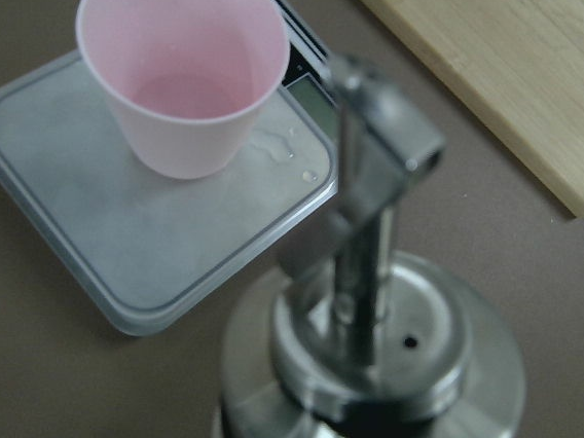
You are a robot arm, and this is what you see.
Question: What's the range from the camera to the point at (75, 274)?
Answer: 23.6 centimetres

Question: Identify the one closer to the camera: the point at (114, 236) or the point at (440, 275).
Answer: the point at (440, 275)

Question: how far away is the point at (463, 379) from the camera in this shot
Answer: 12.1 centimetres

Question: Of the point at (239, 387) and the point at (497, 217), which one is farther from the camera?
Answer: the point at (497, 217)

